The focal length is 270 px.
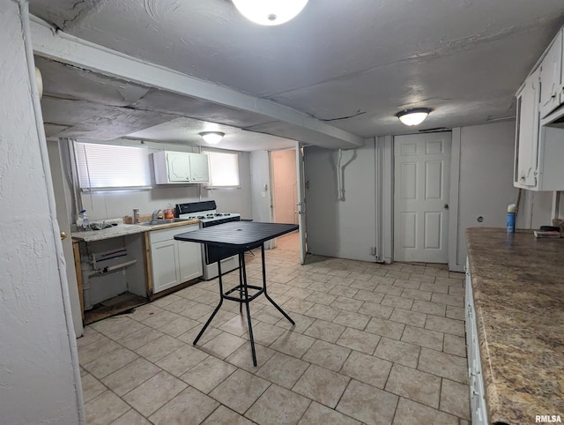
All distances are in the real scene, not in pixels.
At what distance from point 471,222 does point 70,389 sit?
441 cm

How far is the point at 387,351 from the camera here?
7.19ft

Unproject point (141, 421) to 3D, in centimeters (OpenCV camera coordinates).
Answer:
(-85, 126, 163)

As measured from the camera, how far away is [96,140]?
128 inches

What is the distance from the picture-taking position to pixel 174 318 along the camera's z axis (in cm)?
286

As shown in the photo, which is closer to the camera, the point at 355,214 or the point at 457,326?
the point at 457,326

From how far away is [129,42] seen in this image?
124cm

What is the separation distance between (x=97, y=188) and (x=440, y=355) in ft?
12.9

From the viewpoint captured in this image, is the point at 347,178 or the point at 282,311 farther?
the point at 347,178

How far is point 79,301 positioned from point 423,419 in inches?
119

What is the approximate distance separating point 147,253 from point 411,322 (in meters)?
2.97

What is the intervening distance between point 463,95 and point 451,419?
2.28 m

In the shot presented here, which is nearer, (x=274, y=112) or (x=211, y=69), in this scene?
(x=211, y=69)

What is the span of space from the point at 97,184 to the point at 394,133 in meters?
4.06

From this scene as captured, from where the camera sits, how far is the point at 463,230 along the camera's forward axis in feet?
12.5

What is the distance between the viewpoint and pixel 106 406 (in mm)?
1754

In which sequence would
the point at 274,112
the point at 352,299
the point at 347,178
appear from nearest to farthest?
the point at 274,112
the point at 352,299
the point at 347,178

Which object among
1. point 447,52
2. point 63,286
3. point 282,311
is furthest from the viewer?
point 282,311

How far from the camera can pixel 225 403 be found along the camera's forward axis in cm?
174

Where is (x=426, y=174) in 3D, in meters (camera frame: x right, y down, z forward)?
(2.20, -0.58, 4.12)

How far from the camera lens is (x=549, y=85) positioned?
136cm

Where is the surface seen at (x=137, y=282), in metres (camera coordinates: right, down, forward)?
(-1.85, 0.89, 3.46)

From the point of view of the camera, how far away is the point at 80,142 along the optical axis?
10.3ft
